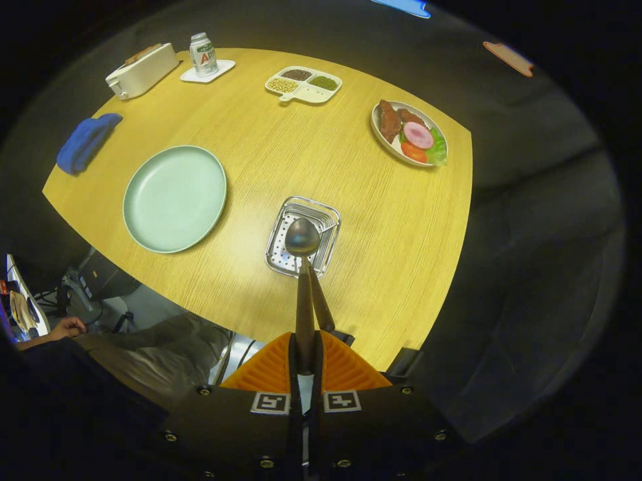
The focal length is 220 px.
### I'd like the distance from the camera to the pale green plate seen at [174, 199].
around 12.5 inches

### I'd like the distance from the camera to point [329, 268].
around 14.1 inches

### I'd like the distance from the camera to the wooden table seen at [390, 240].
around 15.0 inches

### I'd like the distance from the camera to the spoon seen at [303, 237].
around 9.2 inches

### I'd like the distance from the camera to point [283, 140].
around 14.7 inches

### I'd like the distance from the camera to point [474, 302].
around 15.4 inches

